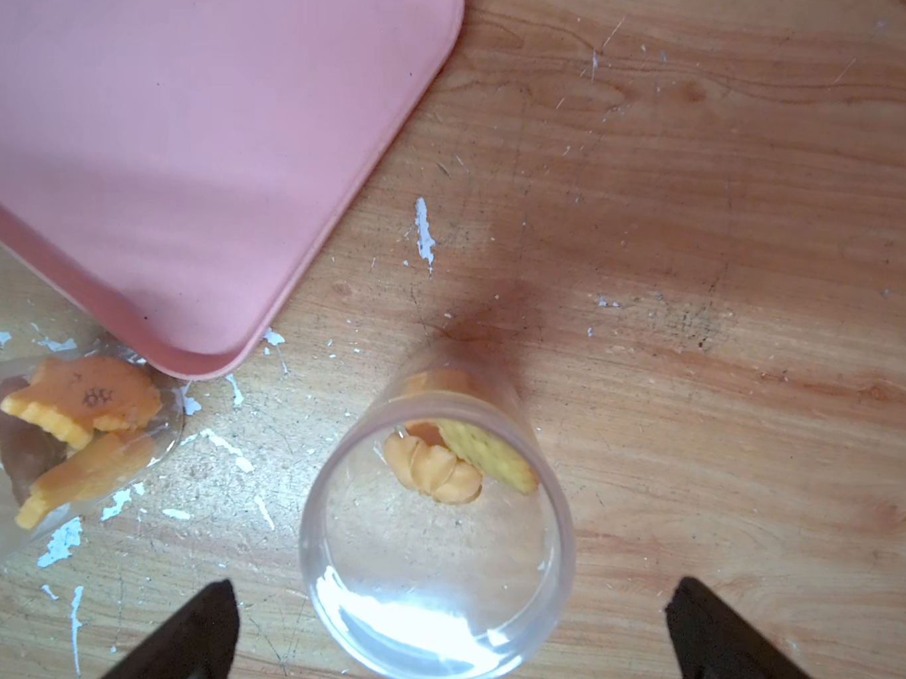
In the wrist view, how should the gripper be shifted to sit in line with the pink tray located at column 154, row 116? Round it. Left 14 cm; up 9 cm
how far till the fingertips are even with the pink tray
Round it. About 17 cm
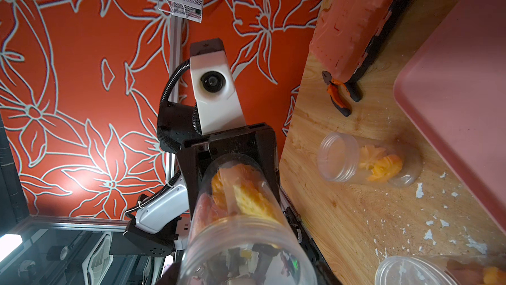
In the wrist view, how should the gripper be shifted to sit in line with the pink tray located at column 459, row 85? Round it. Right 25 cm; up 7 cm
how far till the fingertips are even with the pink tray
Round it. About 18 cm
